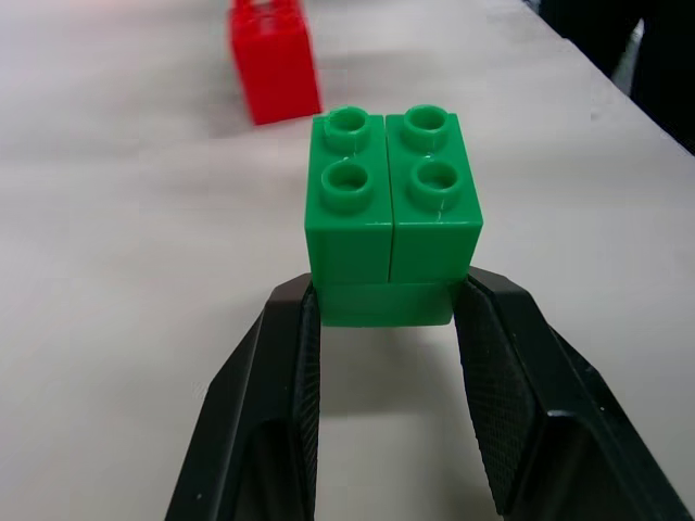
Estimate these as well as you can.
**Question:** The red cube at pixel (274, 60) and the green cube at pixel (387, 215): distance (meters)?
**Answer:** approx 0.117 meters

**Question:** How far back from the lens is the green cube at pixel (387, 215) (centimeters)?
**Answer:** 7.8 centimeters or so.

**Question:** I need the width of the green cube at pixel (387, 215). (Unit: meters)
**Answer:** 0.032 meters wide.

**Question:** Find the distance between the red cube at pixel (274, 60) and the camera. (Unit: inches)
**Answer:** Roughly 6.5 inches from the viewpoint.

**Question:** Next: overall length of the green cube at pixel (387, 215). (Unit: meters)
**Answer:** Around 0.048 meters, longest side.

